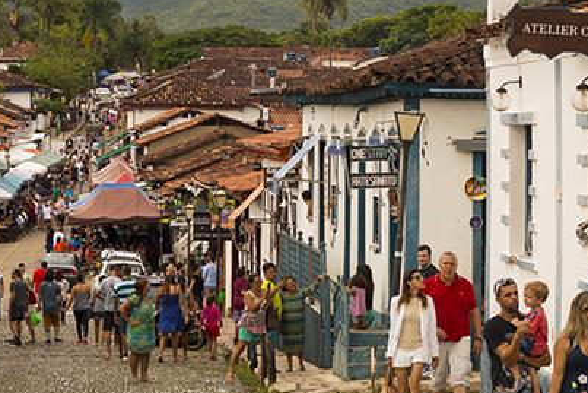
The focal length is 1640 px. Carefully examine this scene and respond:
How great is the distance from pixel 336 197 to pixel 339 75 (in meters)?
2.16

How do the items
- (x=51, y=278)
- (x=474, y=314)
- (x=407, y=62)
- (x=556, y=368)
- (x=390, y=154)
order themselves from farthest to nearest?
(x=51, y=278) → (x=407, y=62) → (x=390, y=154) → (x=474, y=314) → (x=556, y=368)

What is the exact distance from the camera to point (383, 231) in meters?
24.3

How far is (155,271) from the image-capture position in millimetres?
51684

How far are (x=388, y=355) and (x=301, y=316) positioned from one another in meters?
7.12

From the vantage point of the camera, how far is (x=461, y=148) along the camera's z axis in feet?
73.1

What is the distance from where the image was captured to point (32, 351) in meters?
30.3

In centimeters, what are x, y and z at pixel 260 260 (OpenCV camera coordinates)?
(-81, 155, 3947)

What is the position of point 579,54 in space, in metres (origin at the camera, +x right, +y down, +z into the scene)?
(2.32, -1.15, 13.46)

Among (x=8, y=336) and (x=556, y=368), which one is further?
(x=8, y=336)

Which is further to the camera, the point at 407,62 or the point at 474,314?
the point at 407,62

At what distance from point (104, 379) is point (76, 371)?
156cm

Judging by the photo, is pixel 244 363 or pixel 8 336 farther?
pixel 8 336

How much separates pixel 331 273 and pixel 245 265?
13810mm

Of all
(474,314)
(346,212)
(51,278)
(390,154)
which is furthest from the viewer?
(51,278)

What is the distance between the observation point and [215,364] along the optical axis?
86.8ft

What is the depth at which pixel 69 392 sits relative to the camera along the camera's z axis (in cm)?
2145

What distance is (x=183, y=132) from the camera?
6658 cm

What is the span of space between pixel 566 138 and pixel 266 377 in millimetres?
8704

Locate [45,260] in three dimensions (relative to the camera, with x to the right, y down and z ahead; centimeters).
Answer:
(-651, 169, 4280)

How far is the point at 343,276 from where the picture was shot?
2650 cm

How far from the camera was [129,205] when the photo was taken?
43428 mm

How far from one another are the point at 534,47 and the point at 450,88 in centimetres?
1014
